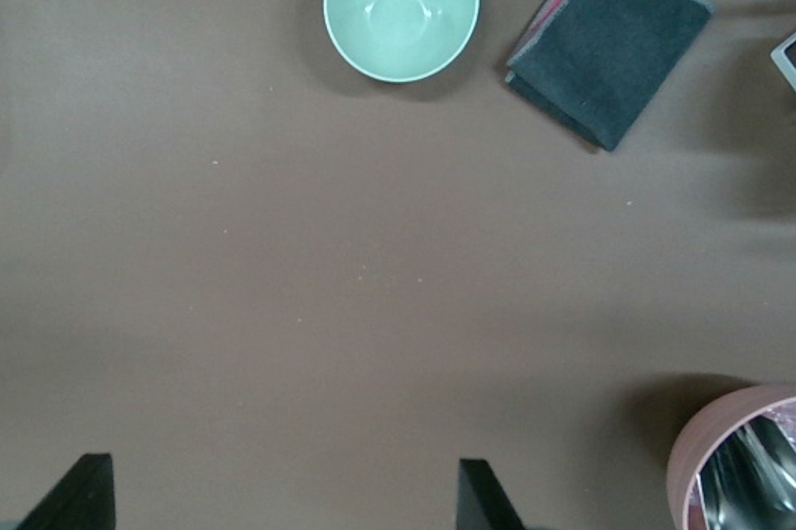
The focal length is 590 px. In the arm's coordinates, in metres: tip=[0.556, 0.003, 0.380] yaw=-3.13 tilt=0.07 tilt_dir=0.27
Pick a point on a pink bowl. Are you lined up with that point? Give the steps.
Pink bowl: at (727, 414)
Going straight down, the gripper lands at: (343, 267)
Gap right in the image ≈ 0.310 m
Gap up in the image ≈ -0.109 m
Image right, in the arm's axes = (cos(yaw), sin(yaw)) = (cos(-3.13), sin(-3.13)) = (-1.000, -0.012)
Image up, in the arm's axes = (-sin(yaw), cos(yaw)) = (0.012, -1.000)
Move = gap right × image right + gap up × image up = 0.310 × (-1.000, -0.012) + (-0.109) × (0.012, -1.000) = (-0.311, 0.105) m
Target = tip + move = (0.556, 0.003) + (-0.311, 0.105) = (0.245, 0.108) m
Length of the move = √((-0.311)² + 0.105²) = 0.328 m
Lined up (within 0.02 m)? 0.328 ≥ 0.02, so no
